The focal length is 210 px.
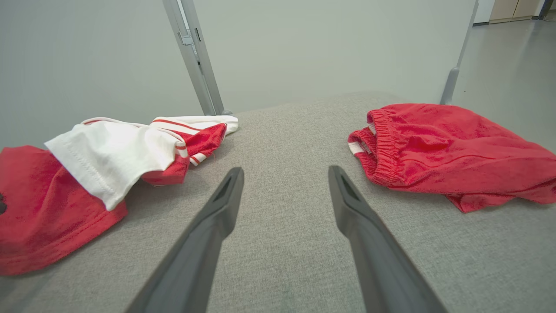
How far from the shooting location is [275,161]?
10.54 inches

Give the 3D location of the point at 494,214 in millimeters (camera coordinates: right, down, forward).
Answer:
(197, 52, 183)

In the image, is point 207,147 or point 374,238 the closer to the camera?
point 374,238

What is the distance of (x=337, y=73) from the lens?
2.361 ft

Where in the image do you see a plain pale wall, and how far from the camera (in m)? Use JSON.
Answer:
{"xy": [325, 43], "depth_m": 0.657}

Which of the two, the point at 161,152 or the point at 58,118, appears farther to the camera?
the point at 58,118

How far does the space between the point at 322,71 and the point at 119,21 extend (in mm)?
583

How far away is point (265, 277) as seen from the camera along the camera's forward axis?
163 mm

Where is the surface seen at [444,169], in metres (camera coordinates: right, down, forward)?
(0.147, 0.011, 0.183)

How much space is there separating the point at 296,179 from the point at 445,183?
0.448 feet

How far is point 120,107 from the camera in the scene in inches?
25.11

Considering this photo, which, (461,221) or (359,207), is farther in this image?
(461,221)

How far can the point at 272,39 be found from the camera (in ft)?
2.034

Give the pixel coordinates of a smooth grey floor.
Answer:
(508, 65)

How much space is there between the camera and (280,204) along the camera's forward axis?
0.214 meters

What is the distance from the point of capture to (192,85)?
643 millimetres

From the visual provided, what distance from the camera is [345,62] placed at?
2.314ft

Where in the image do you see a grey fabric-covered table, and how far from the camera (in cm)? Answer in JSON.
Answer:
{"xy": [278, 139], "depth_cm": 30.8}

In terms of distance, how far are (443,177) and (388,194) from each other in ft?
0.159

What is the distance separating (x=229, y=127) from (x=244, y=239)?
0.192 metres
